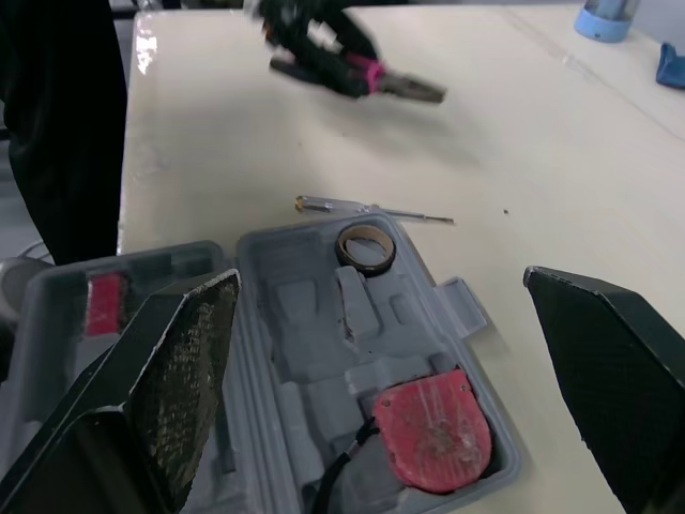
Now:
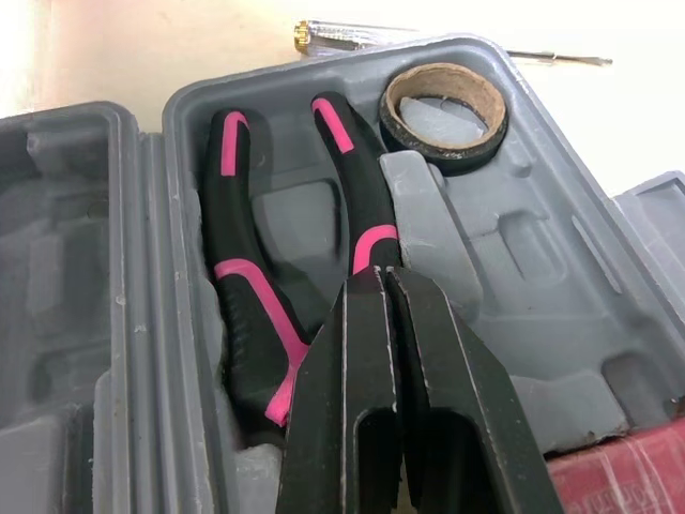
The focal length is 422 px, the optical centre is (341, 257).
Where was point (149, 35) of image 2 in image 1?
[217, 204]
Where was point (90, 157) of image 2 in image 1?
[200, 266]
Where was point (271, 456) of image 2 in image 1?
[294, 385]
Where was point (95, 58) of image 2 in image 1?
[190, 214]
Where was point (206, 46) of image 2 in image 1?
[248, 212]
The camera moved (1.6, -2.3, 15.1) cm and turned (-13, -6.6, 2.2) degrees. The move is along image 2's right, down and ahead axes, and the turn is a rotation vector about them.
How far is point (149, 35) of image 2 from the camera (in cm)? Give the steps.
Same point in image 1: (217, 204)
Lens distortion: small
Corrected for the turn = (217, 204) rotated by (13, 6.6, -2.2) degrees = (259, 109)
Disparity in x = 259 - 149 = 110 px
Pixels from centre = 259 - 341 = -82 px
Depth = (focal length × move right - pixels from centre × move ahead) / disparity = (422 × 1.6 - (-82) × 15.1) / 110 = (675.2 - (-1238.2)) / 110 = 1913.4 / 110 = 17.4 cm
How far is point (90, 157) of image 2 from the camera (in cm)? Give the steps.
Same point in image 1: (200, 266)
Lens distortion: small
Corrected for the turn = (200, 266) rotated by (13, 6.6, -2.2) degrees = (249, 175)
Disparity in x = 249 - 90 = 159 px
Pixels from centre = 249 - 341 = -92 px
Depth = (focal length × move right - pixels from centre × move ahead) / disparity = (422 × 1.6 - (-92) × 15.1) / 159 = (675.2 - (-1389.2)) / 159 = 2064.4 / 159 = 13.0 cm
